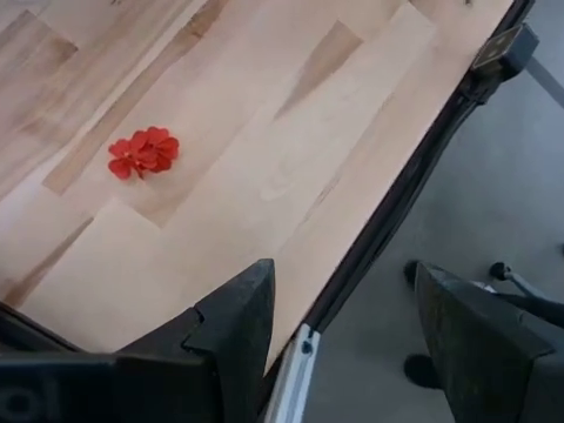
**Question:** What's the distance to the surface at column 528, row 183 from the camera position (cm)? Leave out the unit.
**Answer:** 137.8

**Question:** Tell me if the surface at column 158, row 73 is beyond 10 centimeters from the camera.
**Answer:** yes

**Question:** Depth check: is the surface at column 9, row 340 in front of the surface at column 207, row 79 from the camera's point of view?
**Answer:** yes

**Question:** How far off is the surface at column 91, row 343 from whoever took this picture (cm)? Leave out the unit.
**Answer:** 29.9

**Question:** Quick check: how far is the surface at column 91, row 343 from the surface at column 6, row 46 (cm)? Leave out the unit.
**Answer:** 22.8

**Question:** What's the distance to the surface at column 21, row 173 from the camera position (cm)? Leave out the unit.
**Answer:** 29.5

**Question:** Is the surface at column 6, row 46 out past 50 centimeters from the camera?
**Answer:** no

